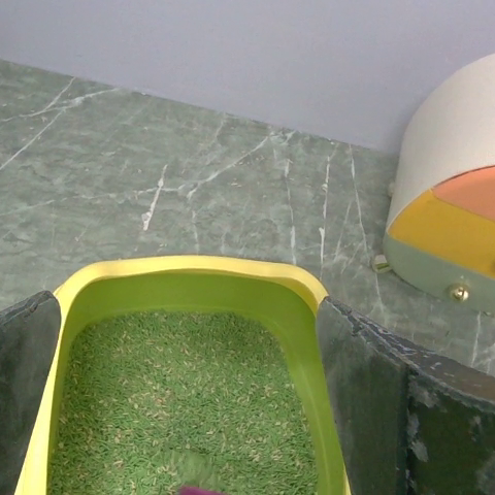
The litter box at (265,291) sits 11.3 inches from the gripper's fingertips.
